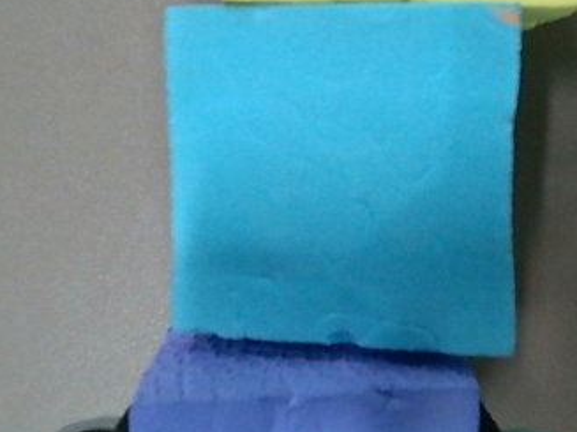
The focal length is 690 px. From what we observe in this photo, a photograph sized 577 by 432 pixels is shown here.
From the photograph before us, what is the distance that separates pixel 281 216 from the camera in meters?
0.118

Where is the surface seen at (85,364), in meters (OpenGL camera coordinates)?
(-0.055, -0.040, -0.197)

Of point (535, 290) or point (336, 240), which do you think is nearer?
point (336, 240)

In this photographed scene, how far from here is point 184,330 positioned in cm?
13.1

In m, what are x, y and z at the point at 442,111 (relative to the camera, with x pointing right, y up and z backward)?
(0.025, 0.017, -0.108)

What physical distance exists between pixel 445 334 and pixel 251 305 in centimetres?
3.4

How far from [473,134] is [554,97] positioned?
0.232 ft

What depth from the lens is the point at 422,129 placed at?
0.109 m

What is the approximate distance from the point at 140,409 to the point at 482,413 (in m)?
0.061

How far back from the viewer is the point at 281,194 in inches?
4.64

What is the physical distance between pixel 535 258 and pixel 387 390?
0.267 ft

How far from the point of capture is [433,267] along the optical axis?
0.112 m

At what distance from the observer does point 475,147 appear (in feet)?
0.354

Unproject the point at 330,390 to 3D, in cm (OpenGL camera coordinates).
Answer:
(0.7, -2.8, -11.3)

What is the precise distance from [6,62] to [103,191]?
0.041 m

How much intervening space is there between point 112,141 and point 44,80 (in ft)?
0.077

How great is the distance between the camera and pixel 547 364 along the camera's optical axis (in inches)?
7.12

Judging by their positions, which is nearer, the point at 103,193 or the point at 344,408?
the point at 344,408

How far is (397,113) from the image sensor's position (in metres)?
0.110

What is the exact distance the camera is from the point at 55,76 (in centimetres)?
18.0

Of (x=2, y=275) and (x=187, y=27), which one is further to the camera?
(x=2, y=275)
